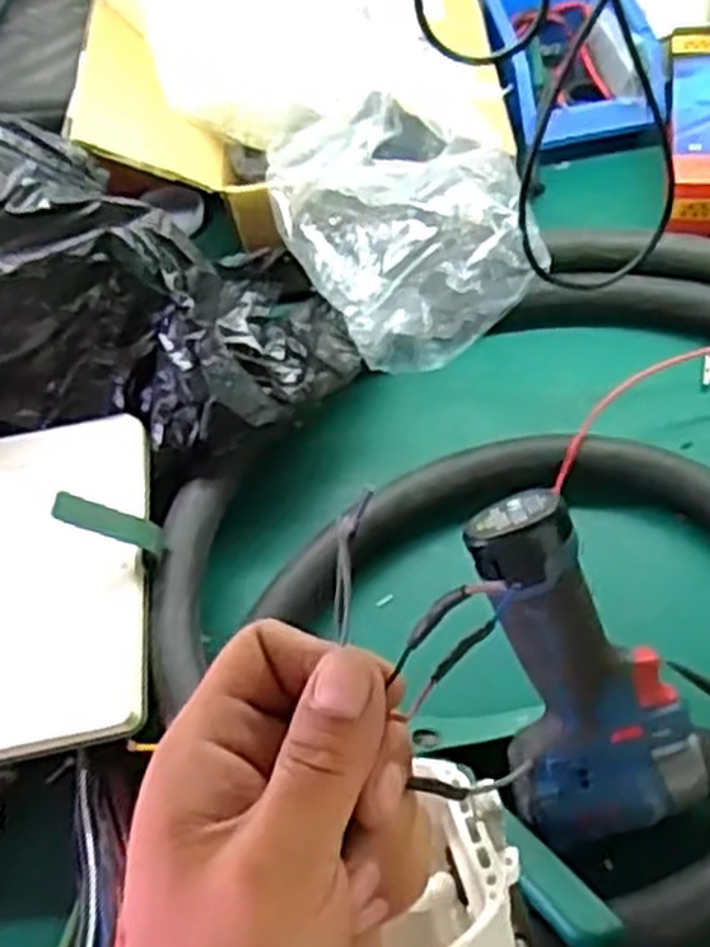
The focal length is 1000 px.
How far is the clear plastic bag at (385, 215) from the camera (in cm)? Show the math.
Endpoints: (307, 124), (462, 353)
Physical size ≈ 19.1 cm
Size in the image = √((462 − 307)² + (353 − 124)²) = 277 px
Depth = focal length × physical size ÷ size in the image = 1000 × 19.1 ÷ 277 = 69.0 cm
